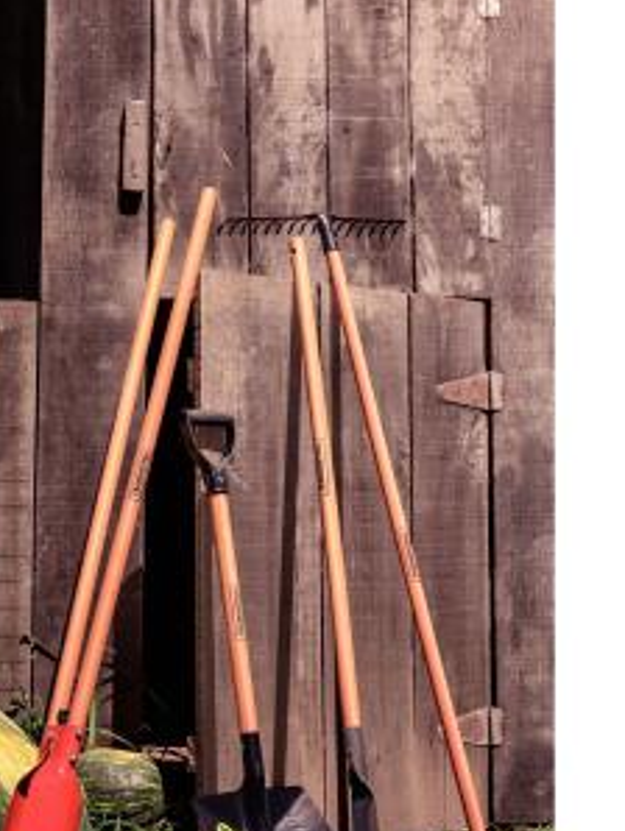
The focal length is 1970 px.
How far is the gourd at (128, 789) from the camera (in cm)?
434.4
